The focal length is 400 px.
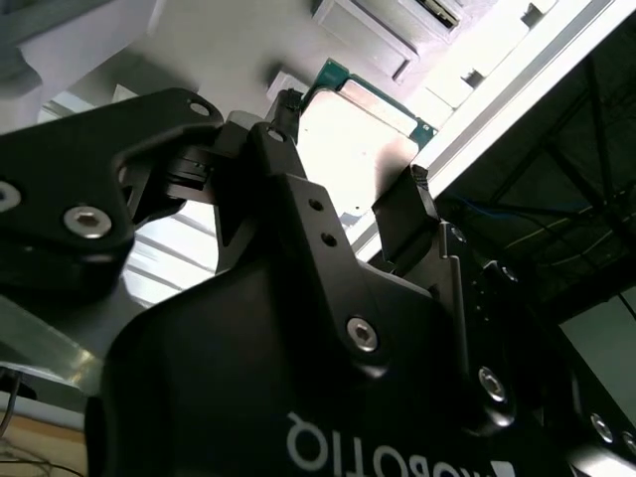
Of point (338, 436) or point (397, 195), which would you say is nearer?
point (338, 436)

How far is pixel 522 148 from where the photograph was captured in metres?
1.13

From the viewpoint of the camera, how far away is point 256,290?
76mm

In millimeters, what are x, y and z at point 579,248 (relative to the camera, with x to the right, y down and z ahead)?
(953, 43, 1408)

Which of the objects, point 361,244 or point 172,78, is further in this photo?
point 361,244

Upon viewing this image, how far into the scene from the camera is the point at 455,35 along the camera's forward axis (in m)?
0.19

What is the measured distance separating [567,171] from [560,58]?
1034 millimetres

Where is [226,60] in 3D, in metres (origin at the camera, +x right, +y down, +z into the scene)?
(-0.051, -0.100, 0.221)

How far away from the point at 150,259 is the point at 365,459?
31.1 centimetres

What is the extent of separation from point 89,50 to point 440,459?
0.17 m

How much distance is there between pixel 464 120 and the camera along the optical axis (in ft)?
0.81

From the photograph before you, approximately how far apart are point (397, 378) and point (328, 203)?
0.04 meters

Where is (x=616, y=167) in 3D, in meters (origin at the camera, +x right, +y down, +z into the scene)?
(0.921, -0.214, 1.191)

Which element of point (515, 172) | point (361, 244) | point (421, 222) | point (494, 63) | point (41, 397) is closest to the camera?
point (421, 222)

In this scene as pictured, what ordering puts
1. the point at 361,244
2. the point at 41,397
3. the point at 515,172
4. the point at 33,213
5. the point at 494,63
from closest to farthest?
1. the point at 33,213
2. the point at 494,63
3. the point at 361,244
4. the point at 41,397
5. the point at 515,172

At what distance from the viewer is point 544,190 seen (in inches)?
48.16

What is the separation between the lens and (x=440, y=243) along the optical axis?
0.12 metres

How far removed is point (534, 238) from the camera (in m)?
1.37

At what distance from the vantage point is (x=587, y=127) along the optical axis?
3.585 ft

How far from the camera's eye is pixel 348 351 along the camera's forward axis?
6.5 cm

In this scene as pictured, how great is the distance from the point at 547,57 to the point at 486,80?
0.03 m

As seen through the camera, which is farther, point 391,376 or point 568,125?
point 568,125

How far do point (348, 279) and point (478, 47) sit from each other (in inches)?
7.96
